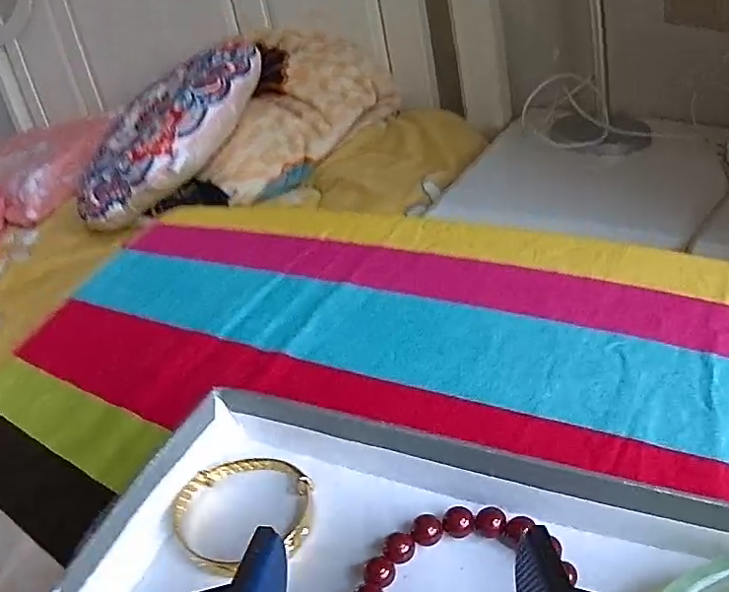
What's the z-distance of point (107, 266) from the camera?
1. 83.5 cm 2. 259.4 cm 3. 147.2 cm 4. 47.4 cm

4. 47.4 cm

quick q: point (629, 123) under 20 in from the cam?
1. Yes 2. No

2. No

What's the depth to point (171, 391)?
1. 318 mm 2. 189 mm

1. 318 mm

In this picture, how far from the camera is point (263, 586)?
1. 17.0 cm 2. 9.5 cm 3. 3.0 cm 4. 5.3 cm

2. 9.5 cm

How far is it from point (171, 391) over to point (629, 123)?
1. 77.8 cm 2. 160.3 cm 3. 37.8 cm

1. 77.8 cm

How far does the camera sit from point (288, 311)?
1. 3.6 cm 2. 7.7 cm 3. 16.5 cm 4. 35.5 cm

4. 35.5 cm

